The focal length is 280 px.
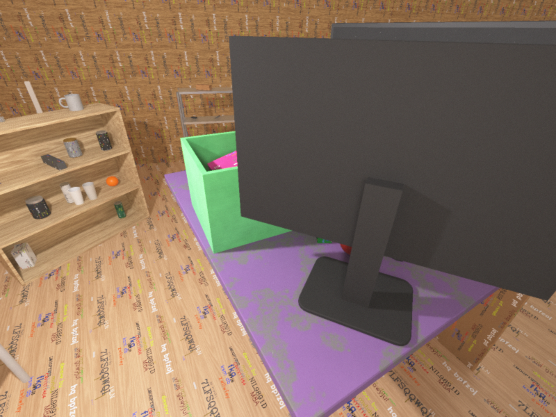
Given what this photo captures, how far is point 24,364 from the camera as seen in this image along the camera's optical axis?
48.43 inches

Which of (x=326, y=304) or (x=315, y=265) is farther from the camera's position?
(x=315, y=265)

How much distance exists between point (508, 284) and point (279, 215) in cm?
40.2

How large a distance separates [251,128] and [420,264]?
386 millimetres

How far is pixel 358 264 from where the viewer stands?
51.6cm

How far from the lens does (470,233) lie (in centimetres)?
43.1

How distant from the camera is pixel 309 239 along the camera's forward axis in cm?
75.7

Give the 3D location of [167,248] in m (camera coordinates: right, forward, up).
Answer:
(-0.753, 1.896, -0.273)

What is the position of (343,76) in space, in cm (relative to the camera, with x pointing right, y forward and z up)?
(9.3, 39.5, 18.8)

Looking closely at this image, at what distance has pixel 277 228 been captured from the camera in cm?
75.9

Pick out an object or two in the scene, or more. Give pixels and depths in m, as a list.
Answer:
- monitor (393, 139): 0.409 m

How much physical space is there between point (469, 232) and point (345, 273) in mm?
277

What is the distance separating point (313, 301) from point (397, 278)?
0.680 feet

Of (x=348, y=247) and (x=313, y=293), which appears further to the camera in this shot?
(x=348, y=247)

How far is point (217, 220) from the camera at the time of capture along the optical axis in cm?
65.9

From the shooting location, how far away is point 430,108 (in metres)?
0.371

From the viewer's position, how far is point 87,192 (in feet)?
5.976

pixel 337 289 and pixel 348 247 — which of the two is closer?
pixel 337 289
